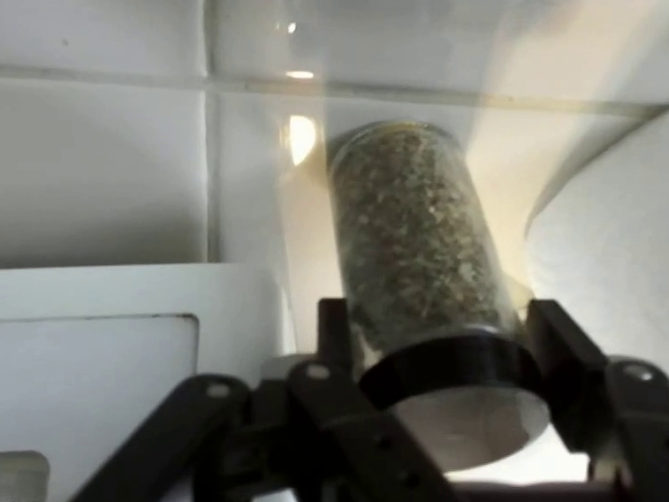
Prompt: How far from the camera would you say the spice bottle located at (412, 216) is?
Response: About 17.0 cm

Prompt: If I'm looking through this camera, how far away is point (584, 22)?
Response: About 17.4 cm

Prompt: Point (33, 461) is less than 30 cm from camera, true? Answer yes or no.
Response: Yes

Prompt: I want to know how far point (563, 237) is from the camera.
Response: About 21.9 cm

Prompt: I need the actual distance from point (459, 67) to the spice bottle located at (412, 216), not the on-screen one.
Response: About 4.6 cm

